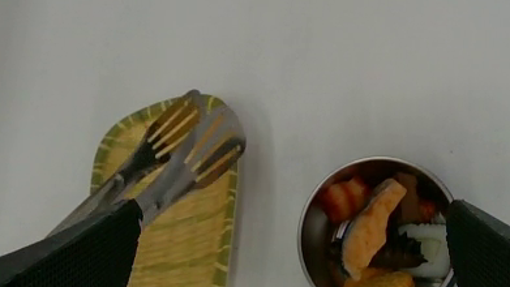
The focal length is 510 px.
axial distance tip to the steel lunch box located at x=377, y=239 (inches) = 3.7
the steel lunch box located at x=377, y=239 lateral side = right
